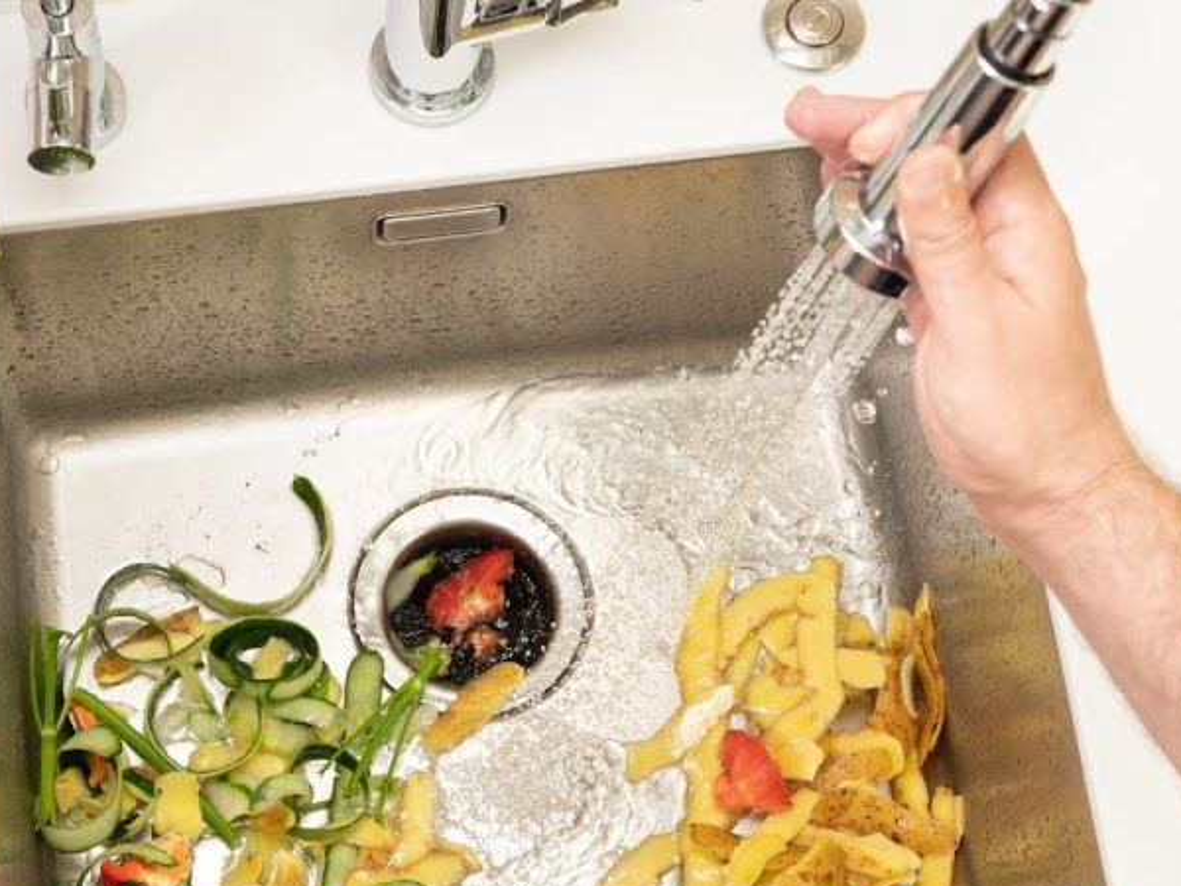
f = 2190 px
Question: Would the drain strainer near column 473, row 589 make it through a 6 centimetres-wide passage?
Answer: no

